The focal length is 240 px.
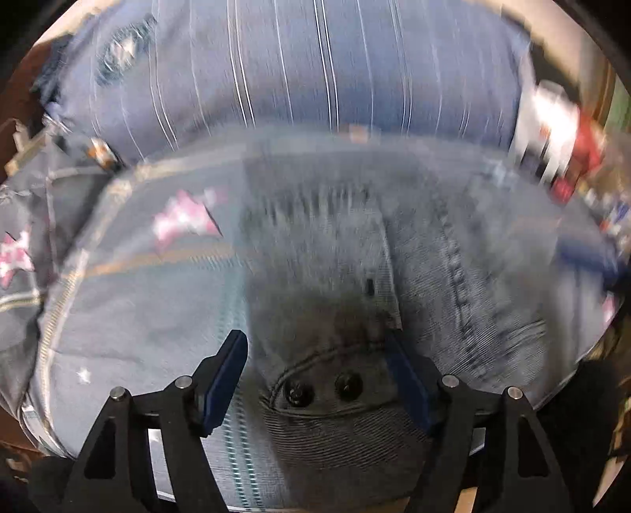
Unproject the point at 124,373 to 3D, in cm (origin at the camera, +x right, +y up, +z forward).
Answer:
(-14.8, -8.1, 13.3)

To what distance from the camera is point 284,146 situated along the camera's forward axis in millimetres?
310

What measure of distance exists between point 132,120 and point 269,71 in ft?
0.92

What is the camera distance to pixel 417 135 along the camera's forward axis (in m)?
0.37

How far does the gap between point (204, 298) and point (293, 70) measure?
40.8 cm

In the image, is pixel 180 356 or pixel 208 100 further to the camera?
pixel 208 100

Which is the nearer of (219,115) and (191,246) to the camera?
(191,246)

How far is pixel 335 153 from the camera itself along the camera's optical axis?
29.5cm

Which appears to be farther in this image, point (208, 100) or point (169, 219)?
point (208, 100)

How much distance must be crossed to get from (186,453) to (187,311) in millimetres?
137

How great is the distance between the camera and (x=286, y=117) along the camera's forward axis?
381mm

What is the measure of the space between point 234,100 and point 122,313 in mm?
386

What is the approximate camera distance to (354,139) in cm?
33.6

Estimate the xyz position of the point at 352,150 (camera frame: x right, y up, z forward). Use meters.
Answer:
(0.053, 0.165, 0.304)

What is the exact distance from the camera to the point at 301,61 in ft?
1.02

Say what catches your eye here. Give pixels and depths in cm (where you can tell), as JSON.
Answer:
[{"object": "striped pillow", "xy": [316, 71], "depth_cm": 32.8}, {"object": "jeans", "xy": [354, 276]}, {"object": "bed", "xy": [138, 316], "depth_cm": 16.1}]

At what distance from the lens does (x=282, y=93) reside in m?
0.35

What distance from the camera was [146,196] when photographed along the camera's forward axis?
0.27 m
